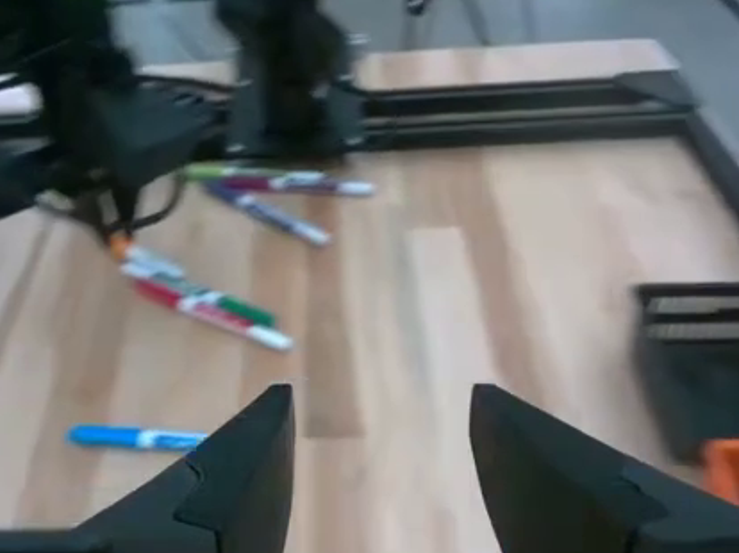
- Picture the camera frozen in place: which way must the blue marker at column 88, row 434 move to reach the horizontal centre of the image?
= right
- Which vertical direction, in this photo, should the gripper move to close the distance between itself and the blue marker at column 88, row 434?
= down
